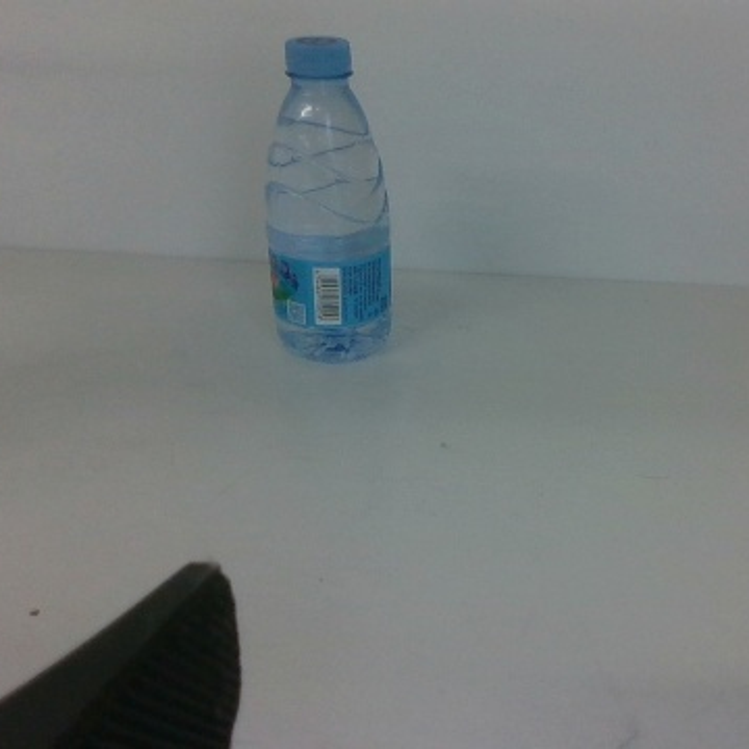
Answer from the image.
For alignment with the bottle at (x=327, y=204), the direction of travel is left.
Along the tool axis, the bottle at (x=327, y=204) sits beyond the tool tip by 38 cm.
